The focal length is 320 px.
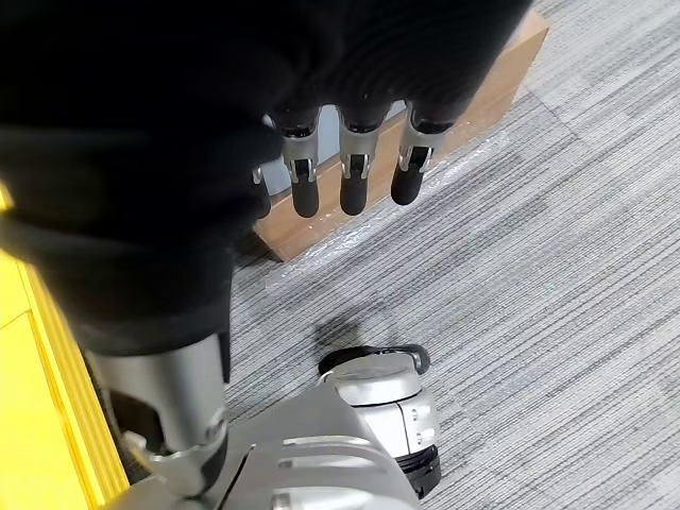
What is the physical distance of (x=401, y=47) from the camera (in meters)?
0.060

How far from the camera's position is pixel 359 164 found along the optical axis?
0.160 m

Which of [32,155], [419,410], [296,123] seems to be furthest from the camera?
[419,410]

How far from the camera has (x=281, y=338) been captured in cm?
56.9

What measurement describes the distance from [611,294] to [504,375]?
8.81 inches

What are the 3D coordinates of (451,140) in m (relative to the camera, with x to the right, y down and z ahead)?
(0.221, -0.227, 0.589)

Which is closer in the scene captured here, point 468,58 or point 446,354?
point 468,58

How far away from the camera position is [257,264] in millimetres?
614

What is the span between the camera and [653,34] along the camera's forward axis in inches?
23.60

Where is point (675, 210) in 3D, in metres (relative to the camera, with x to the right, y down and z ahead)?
(0.588, -0.091, 0.535)

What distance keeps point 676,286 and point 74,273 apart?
0.768m

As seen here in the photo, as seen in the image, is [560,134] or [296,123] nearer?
[296,123]

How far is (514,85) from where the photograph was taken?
55.9 centimetres

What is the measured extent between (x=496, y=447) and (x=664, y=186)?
0.529m

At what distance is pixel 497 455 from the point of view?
0.514m

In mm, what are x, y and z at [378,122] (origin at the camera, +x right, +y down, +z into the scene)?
(19, -56, 127)

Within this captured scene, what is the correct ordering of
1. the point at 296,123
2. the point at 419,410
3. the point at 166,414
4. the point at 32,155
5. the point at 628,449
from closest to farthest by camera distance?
the point at 32,155 → the point at 166,414 → the point at 296,123 → the point at 419,410 → the point at 628,449

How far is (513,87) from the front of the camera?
1.839 ft

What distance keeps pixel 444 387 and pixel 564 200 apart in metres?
0.386

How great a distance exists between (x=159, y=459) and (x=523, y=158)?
2.249 ft

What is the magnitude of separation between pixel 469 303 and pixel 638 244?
29.9cm

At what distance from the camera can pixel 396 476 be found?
14.1 cm

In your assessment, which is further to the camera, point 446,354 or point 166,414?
point 446,354
